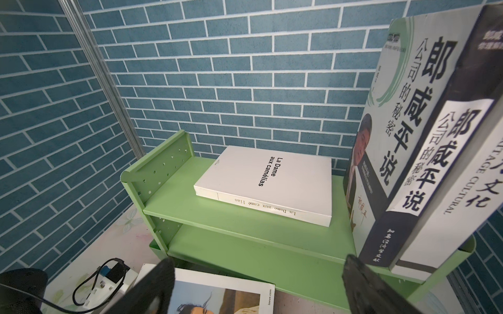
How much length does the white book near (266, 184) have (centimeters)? roughly 26.7 centimeters
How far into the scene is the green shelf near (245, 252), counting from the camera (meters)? roughly 0.443 meters
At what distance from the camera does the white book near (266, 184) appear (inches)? roughly 14.2 inches
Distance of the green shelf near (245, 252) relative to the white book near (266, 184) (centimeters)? roughly 19.3 centimeters
